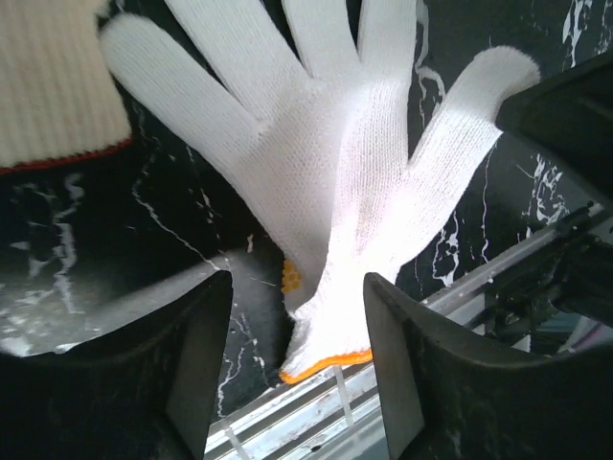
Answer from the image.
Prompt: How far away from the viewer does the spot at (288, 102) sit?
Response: roughly 0.153 metres

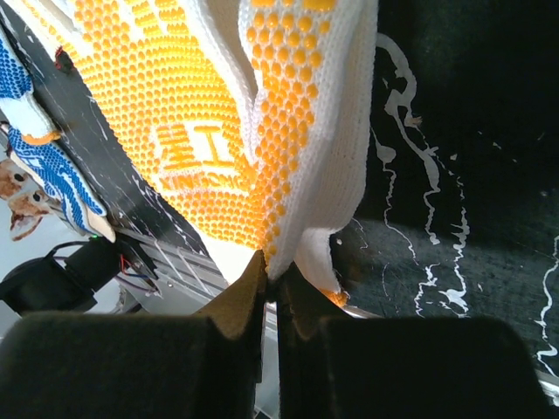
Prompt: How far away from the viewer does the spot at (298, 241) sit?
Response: roughly 0.116 metres

